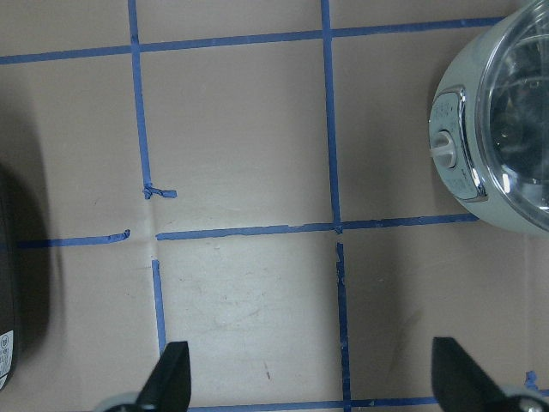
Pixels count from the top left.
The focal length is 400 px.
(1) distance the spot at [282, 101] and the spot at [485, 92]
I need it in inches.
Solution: 9.0
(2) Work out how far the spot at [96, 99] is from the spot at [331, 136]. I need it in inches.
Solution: 11.8
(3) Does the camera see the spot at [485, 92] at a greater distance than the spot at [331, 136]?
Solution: no
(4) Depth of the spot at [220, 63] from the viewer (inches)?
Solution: 19.4
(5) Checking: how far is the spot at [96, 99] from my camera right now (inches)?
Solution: 19.8
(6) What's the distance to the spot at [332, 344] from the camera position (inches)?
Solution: 20.5
